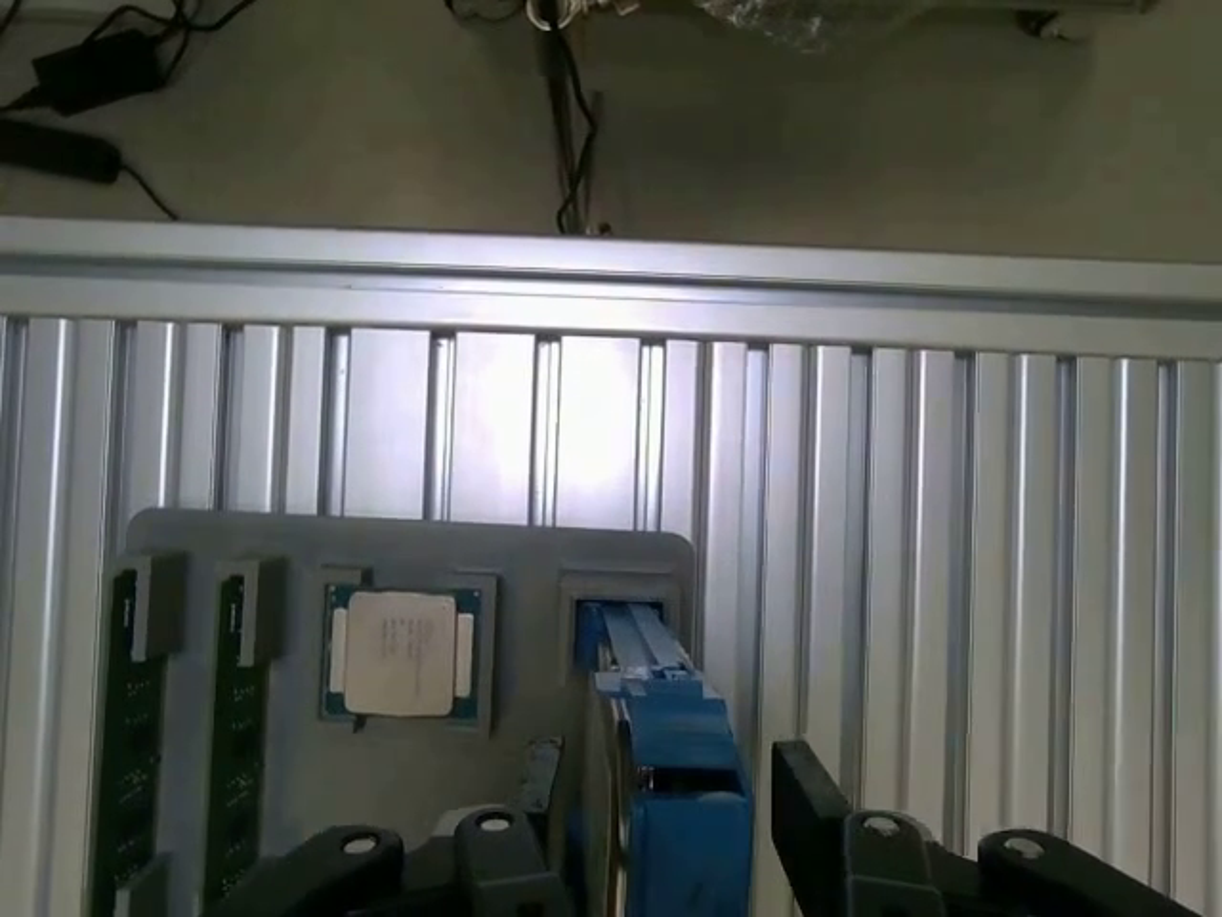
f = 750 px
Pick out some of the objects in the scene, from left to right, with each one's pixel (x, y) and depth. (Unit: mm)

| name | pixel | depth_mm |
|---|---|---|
| black power adapter | [88, 75] | 1082 |
| green RAM module | [126, 795] | 246 |
| green RAM module | [235, 782] | 248 |
| gray plastic tray | [317, 772] | 266 |
| CPU processor | [400, 652] | 253 |

